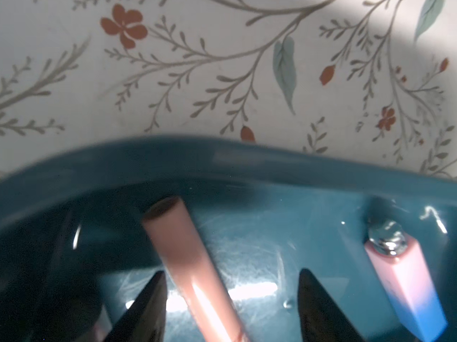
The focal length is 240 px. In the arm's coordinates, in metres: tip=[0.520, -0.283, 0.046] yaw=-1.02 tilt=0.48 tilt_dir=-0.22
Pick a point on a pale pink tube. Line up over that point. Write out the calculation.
Pale pink tube: at (177, 258)
Going straight down, the gripper lands at: (219, 261)
Error right in the picture ≈ -0.020 m
Error up in the picture ≈ 0.010 m
Picture right, in the arm's axes = (cos(yaw), sin(yaw)) = (cos(-1.02), sin(-1.02)) = (0.523, -0.852)
Picture up, in the arm's axes = (-sin(yaw), cos(yaw)) = (0.852, 0.523)
Move = error right × picture right + error up × picture up = -0.020 × (0.523, -0.852) + 0.010 × (0.852, 0.523) = (-0.002, 0.022) m
Target = tip + move = (0.520, -0.283) + (-0.002, 0.022) = (0.518, -0.261) m
Length of the move = √((-0.002)² + 0.022²) = 0.022 m
Already lined up (within 0.02 m)? 0.022 ≥ 0.02, so no
